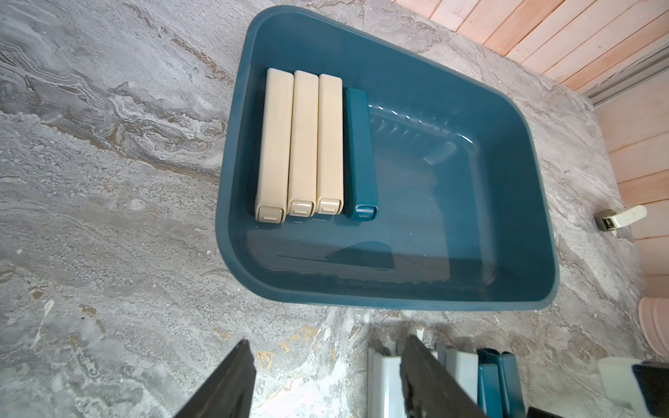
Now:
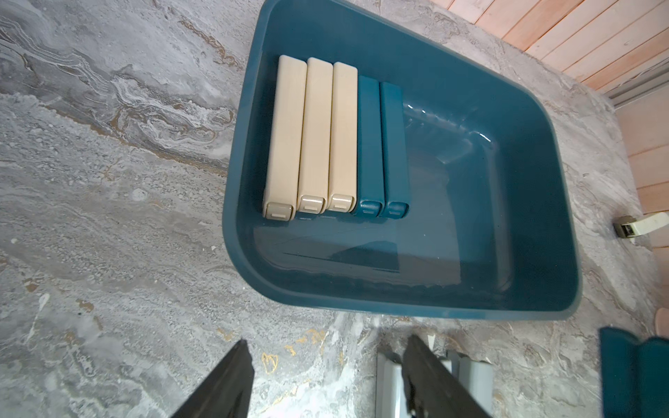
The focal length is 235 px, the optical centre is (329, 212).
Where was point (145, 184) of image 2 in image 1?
[142, 194]
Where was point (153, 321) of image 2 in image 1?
[152, 323]
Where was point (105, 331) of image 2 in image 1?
[107, 334]
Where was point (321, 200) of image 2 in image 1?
[310, 203]
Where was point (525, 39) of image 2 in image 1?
[505, 44]
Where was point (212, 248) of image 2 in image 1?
[208, 252]
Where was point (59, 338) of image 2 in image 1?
[64, 341]
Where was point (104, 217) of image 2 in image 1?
[104, 226]
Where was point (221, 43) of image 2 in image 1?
[212, 58]
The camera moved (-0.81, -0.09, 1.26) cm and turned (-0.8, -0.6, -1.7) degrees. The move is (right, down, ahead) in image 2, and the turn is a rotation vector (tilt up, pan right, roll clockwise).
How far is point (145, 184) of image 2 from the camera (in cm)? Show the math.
Match in image 1: (142, 194)
Lens distortion: small
Without the rotation = (142, 194) rotated by (0.8, 0.6, 1.7) degrees = (146, 185)
Disparity in x = 146 - 145 = 1 px, too small to triangulate
Depth by eye ≈ 19.1 cm
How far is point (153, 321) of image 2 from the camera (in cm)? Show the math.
Match in image 1: (152, 323)
Lens distortion: small, but non-square pixels can throw off triangulation
Depth by eye ≈ 17.4 cm
